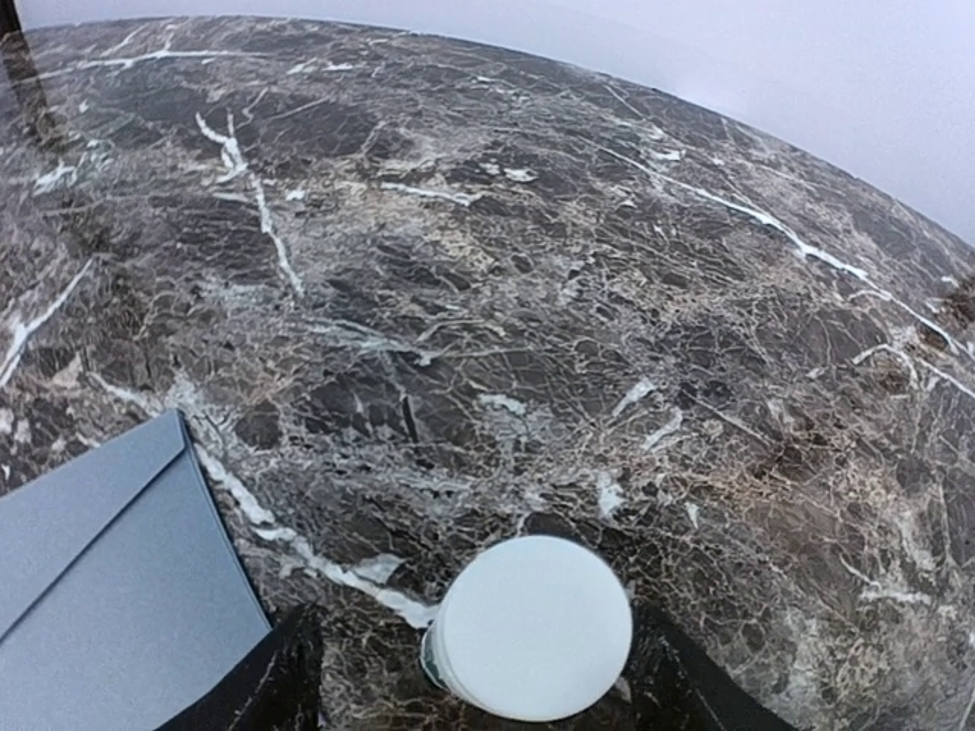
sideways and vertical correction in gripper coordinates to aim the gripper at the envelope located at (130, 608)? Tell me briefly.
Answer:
It's 10.0 centimetres left and 2.6 centimetres down.
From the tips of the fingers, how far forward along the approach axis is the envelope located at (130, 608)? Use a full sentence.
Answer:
The forward distance from the fingertips along the approach axis to the envelope located at (130, 608) is 1.4 centimetres.
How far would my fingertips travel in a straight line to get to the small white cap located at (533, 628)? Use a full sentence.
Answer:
Measured from the fingertips, the small white cap located at (533, 628) is 4.4 centimetres away.
